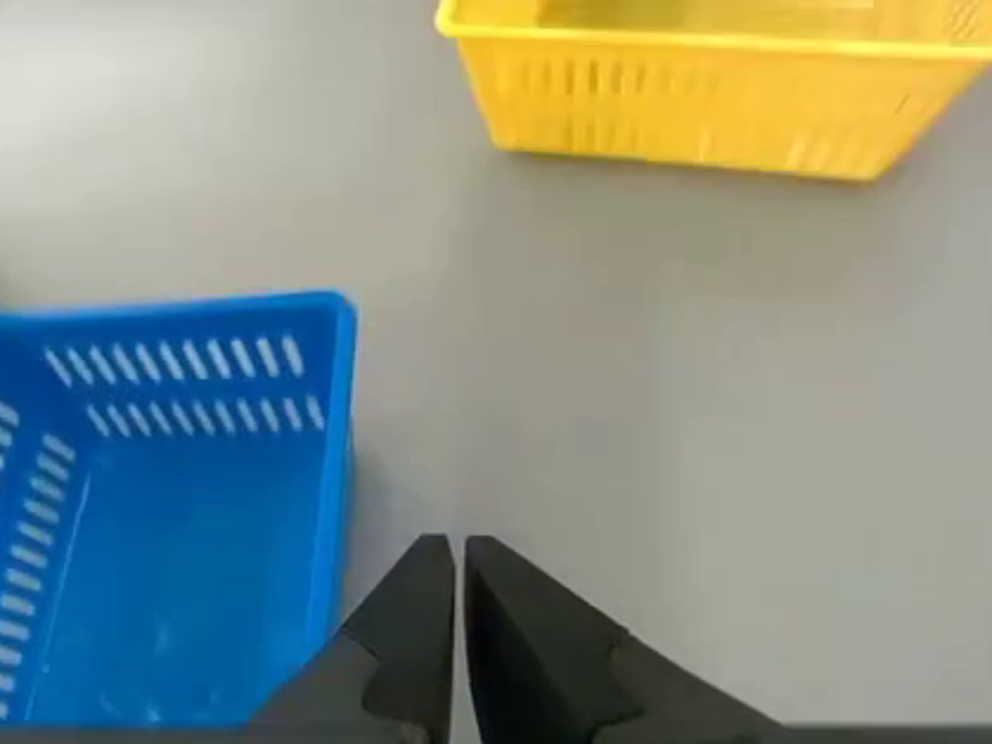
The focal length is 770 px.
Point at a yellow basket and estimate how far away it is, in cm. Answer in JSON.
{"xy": [799, 86], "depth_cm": 21.0}
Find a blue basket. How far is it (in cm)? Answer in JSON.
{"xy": [100, 591], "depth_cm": 22.4}
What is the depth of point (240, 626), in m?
0.211
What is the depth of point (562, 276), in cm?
24.5
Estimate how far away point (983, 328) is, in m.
0.212
